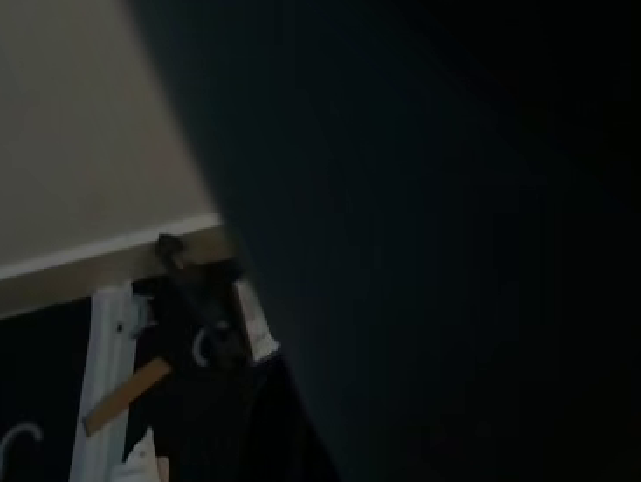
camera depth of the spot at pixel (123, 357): 92.3 centimeters
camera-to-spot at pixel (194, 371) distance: 88.0 centimeters
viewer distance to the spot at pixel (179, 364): 89.3 centimeters
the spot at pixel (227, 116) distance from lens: 6.2 centimeters
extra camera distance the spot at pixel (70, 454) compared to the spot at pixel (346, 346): 82.4 centimeters
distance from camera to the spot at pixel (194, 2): 6.2 centimeters
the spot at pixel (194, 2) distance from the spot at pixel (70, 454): 90.9 centimeters
